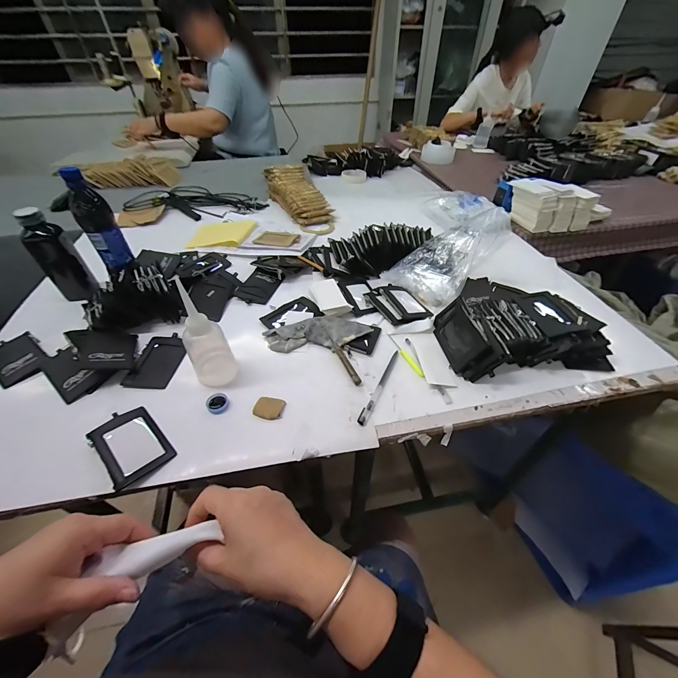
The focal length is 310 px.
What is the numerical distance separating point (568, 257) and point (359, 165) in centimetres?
87.4

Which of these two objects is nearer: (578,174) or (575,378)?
(575,378)

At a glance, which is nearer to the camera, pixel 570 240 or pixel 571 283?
pixel 571 283

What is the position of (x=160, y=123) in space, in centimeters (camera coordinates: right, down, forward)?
(-83.3, -100.7, 144.0)

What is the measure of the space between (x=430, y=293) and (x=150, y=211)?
914 millimetres

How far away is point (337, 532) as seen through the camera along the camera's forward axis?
1.007 m

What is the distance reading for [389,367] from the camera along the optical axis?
20.57 inches

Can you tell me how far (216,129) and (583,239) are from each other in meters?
1.543

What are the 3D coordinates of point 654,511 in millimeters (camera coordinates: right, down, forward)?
(931, 508, 909)

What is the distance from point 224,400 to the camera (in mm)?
471

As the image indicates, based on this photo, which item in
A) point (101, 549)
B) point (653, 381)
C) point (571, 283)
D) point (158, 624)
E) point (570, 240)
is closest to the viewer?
point (101, 549)

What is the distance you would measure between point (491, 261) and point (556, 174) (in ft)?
2.235

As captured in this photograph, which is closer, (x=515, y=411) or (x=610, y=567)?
(x=515, y=411)

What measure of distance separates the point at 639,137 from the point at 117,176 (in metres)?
2.272

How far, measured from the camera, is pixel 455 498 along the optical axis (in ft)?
3.081

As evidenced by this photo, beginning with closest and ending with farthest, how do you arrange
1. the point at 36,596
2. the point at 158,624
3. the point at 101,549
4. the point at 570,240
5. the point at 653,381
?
the point at 36,596 < the point at 101,549 < the point at 158,624 < the point at 653,381 < the point at 570,240

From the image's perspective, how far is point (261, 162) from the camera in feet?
5.246

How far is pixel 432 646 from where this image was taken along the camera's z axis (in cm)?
20.0

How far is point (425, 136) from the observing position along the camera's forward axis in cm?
145.3

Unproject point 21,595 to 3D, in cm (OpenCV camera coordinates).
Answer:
(-20.7, 16.7, 20.1)

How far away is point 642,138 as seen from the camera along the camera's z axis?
141.7 centimetres

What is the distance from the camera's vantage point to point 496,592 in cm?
99.3

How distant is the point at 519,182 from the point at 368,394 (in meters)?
0.829
